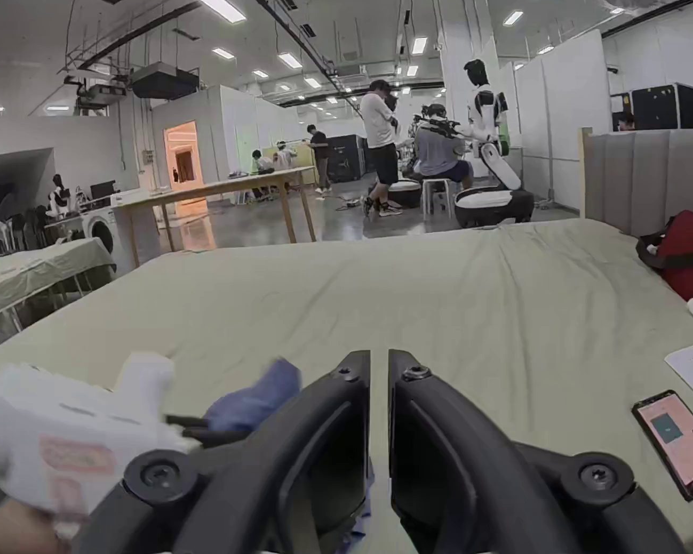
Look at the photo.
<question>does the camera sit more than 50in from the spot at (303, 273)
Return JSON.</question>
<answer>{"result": false}</answer>
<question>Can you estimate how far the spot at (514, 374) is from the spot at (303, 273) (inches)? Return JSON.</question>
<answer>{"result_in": 26.6}</answer>
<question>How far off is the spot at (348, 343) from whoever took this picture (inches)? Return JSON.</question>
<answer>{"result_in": 21.6}</answer>
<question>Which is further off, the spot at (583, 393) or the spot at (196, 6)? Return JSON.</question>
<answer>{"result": "spot at (196, 6)"}</answer>
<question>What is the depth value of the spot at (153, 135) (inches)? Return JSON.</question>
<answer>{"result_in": 254.6}</answer>
